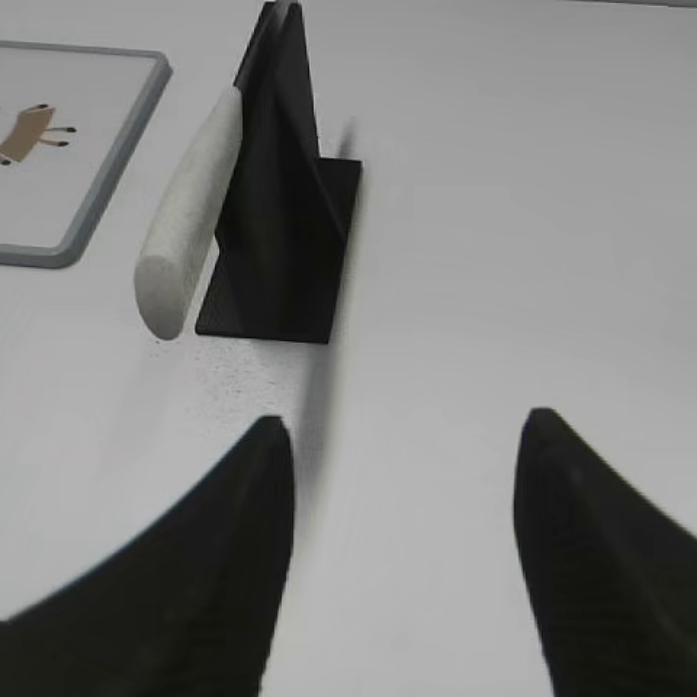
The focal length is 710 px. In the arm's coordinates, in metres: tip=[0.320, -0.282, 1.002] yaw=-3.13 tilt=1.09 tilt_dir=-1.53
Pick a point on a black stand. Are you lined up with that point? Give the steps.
Black stand: at (285, 221)
Where the gripper would land if lowered vertically: below the picture
Error right in the picture ≈ -0.072 m
Error up in the picture ≈ 0.240 m
Picture right, in the arm's axes = (cos(yaw), sin(yaw)) = (cos(-3.13), sin(-3.13)) = (-1.000, -0.012)
Picture up, in the arm's axes = (-sin(yaw), cos(yaw)) = (0.012, -1.000)
Move = error right × picture right + error up × picture up = -0.072 × (-1.000, -0.012) + 0.240 × (0.012, -1.000) = (0.075, -0.239) m
Goal = tip + move = (0.320, -0.282) + (0.075, -0.239) = (0.395, -0.521) m
Distance to move = √(0.075² + (-0.239)²) = 0.250 m
Lined up (within 0.02 m)? 0.250 ≥ 0.02, so no
